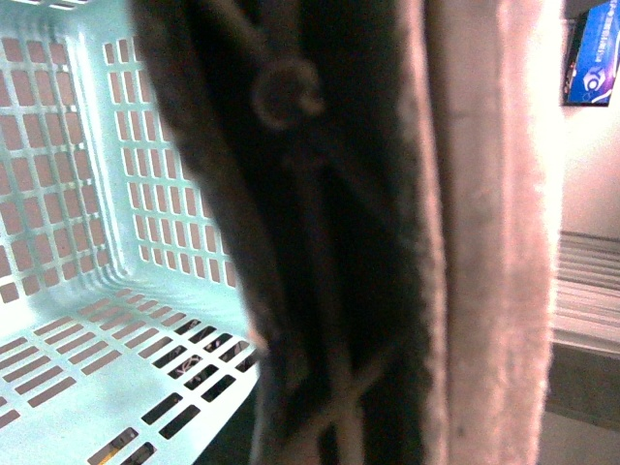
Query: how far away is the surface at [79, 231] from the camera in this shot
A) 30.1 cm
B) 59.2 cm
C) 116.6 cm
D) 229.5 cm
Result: A
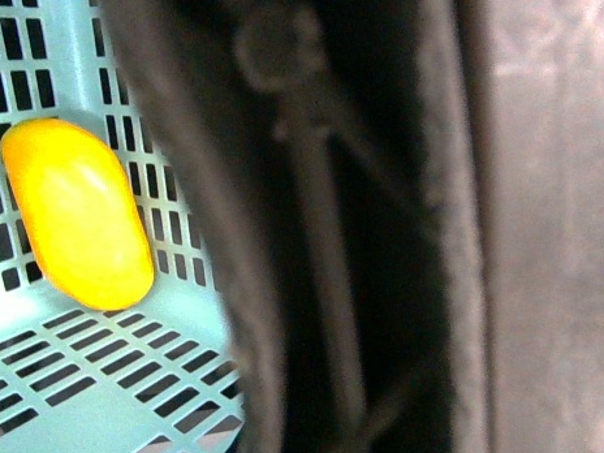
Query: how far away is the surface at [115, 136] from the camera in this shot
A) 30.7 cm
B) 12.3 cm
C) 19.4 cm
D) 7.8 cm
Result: A
